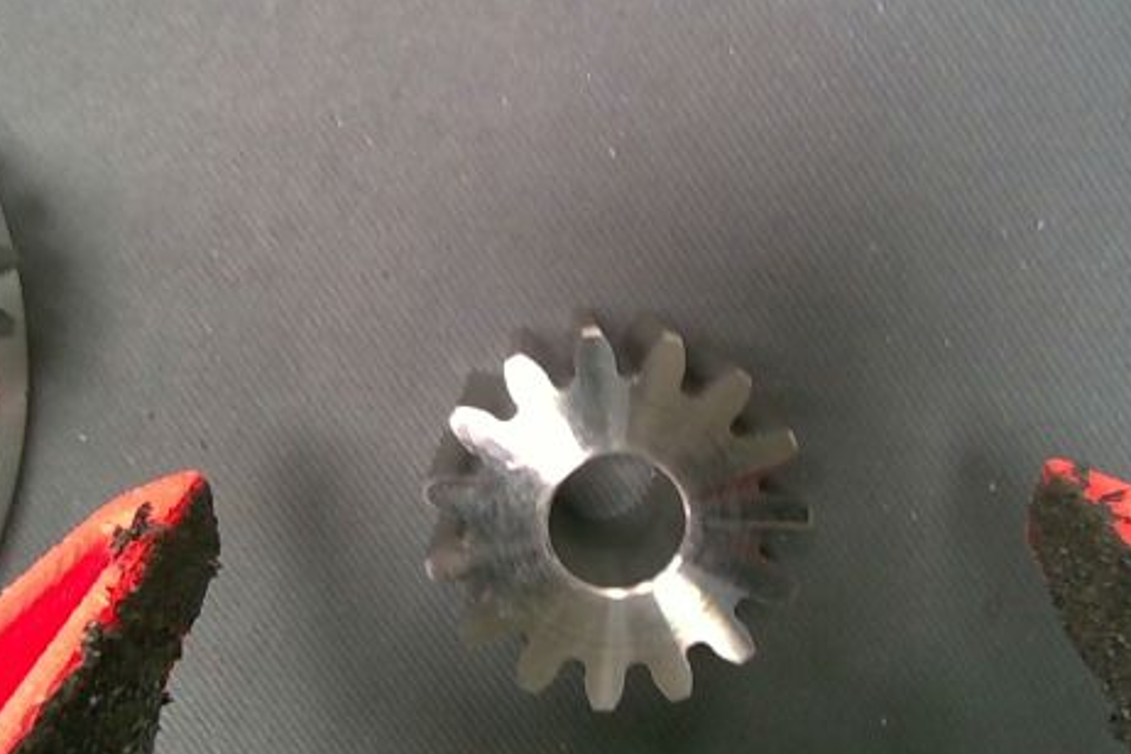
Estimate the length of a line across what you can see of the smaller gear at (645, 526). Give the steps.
Physical span ≈ 3.7 cm
Edge pixels: (454, 463), (779, 571)
Apparent span = √((779 − 454)² + (571 − 463)²) = 342 px
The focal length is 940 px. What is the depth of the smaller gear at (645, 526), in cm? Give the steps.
Distance = focal length × physical span ÷ apparent span = 940 × 3.7 ÷ 342 = 10.2 cm
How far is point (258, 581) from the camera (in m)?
0.126
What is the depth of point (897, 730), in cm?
12.8
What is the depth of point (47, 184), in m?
0.123
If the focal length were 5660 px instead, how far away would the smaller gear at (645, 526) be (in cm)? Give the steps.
Distance = focal length × physical span ÷ apparent span = 5660 × 3.7 ÷ 342 = 61.2 cm
